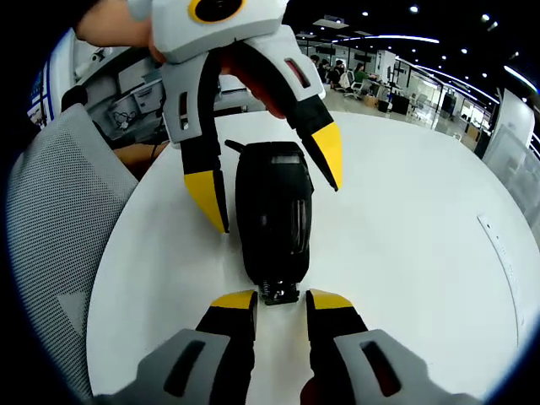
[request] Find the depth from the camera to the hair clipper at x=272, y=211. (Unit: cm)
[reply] 10 cm or so.
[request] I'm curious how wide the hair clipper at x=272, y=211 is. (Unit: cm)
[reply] Maybe 5 cm.
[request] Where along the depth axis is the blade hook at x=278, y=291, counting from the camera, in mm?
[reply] The blade hook at x=278, y=291 sits about 113 mm away.
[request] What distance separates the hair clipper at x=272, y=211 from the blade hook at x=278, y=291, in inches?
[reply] About 2 in.
